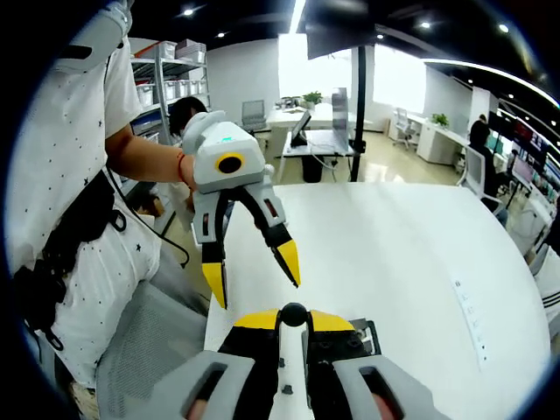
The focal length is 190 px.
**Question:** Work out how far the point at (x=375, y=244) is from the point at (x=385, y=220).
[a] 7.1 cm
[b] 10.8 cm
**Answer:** b

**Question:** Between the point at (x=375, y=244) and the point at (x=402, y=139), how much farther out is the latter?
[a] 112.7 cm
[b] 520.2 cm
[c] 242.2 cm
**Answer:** c

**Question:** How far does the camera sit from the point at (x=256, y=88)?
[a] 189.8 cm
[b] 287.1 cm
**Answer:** b

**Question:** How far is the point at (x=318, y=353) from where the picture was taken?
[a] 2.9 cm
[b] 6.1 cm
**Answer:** b

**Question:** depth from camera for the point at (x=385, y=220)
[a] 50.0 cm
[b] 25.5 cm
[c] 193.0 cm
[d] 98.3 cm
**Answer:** a

